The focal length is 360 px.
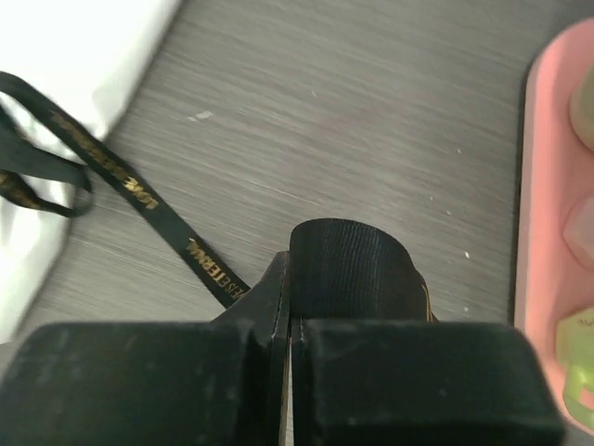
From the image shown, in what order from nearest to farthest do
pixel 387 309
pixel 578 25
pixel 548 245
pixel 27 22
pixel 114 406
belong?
1. pixel 114 406
2. pixel 387 309
3. pixel 27 22
4. pixel 548 245
5. pixel 578 25

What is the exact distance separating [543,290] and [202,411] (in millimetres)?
360

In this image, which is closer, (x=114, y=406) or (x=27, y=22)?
(x=114, y=406)

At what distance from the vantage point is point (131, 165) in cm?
33.3

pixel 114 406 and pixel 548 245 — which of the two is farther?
pixel 548 245

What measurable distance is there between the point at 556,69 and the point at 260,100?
11.27 inches

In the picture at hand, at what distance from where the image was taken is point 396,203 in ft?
1.131

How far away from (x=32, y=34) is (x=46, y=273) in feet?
0.628

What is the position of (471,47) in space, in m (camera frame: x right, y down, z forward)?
(0.180, -0.182, 0.375)

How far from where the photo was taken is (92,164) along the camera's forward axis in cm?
30.5

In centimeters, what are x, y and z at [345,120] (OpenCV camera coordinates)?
(4.6, -10.0, 35.4)

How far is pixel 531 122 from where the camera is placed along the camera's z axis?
0.343m

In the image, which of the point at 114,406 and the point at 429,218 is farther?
the point at 429,218

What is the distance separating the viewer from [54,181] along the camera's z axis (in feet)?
0.970

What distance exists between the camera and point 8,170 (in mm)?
260

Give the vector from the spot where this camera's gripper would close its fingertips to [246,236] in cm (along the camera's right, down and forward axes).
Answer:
(-4.4, -0.5, 18.1)

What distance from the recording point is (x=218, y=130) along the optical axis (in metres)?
0.344

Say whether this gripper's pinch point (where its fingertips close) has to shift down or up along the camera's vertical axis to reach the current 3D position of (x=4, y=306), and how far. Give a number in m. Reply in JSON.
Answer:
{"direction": "down", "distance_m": 0.047}

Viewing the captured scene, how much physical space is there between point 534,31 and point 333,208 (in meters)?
0.294

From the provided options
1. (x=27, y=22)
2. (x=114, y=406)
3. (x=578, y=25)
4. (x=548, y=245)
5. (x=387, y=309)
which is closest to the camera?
(x=114, y=406)

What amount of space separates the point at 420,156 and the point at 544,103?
0.124 meters

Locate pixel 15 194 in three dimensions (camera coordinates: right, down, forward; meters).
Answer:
(-0.205, -0.020, 0.261)

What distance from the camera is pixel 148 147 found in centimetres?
33.7

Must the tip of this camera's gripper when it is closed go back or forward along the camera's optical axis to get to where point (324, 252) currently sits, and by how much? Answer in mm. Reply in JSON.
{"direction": "back", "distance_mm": 22}

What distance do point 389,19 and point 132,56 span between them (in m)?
0.256

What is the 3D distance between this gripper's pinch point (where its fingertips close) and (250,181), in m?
0.202

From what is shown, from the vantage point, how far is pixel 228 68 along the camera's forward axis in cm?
35.4
